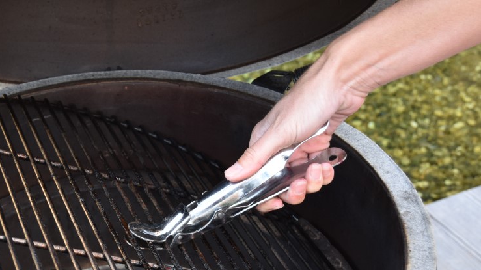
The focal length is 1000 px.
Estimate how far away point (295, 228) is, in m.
0.917
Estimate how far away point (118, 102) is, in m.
0.964
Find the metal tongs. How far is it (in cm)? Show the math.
Pixel: (232, 198)
Edges: (142, 239), (341, 149)
Size in the image = √((341 - 142)² + (239 - 149)²) = 218 px
Physical size ≈ 17.5 cm
Depth = focal length · physical size / size in the image = 1000 · 17.5 / 218 = 80.3 cm
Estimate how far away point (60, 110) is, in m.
0.940
